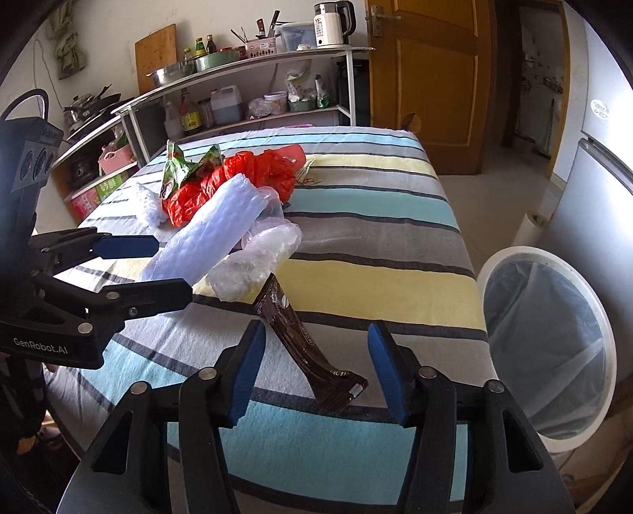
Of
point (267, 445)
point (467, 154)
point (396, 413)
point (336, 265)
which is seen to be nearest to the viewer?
point (396, 413)

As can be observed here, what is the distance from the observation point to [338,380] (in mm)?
100

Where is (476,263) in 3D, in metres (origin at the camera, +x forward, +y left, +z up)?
(0.800, -0.630, 0.010)

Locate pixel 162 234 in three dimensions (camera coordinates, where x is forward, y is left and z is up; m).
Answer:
(0.224, 0.164, 0.034)

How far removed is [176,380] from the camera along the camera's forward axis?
0.12m

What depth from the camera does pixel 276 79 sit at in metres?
1.07

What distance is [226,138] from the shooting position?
44.5 centimetres

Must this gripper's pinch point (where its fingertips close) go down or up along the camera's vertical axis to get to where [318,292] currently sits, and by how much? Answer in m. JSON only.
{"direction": "up", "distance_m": 0.019}

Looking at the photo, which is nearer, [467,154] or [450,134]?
[450,134]

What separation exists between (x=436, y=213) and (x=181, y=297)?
0.21 m

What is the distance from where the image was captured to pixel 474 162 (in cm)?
121.3

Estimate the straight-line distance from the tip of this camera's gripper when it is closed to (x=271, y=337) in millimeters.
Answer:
27

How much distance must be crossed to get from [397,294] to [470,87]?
4.827 feet

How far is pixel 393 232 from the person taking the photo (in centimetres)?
18.8

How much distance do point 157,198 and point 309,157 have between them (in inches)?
8.02

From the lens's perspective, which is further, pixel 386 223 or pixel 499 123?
pixel 499 123

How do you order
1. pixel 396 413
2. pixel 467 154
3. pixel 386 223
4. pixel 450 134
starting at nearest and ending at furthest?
pixel 396 413
pixel 386 223
pixel 450 134
pixel 467 154

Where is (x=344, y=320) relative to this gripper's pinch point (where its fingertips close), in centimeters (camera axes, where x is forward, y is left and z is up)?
(1.0, -1.6, 0.5)

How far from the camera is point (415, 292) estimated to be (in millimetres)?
147

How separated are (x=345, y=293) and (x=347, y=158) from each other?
216 millimetres

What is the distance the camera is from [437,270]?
0.16 m

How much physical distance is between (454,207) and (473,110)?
2.117ft

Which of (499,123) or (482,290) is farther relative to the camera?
(499,123)

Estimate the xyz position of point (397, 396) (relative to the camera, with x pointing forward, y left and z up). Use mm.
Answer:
(70, -27, -44)

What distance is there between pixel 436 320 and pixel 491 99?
161.7 centimetres

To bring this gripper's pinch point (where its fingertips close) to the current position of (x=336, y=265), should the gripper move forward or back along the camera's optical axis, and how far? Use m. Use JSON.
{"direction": "forward", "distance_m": 0.040}

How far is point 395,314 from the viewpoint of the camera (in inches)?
5.43
